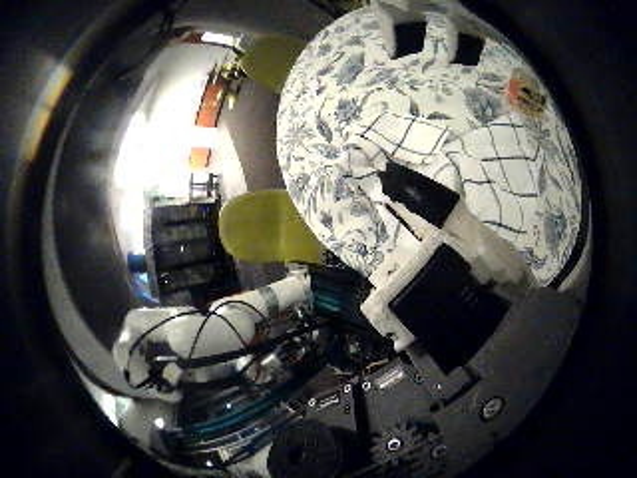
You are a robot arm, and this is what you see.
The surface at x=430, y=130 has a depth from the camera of 151 mm.
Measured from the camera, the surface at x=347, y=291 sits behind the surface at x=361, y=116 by 156 mm.
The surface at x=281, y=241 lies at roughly 998 mm from the camera.
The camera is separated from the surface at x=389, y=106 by 213 mm.
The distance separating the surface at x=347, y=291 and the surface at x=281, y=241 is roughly 680 mm.
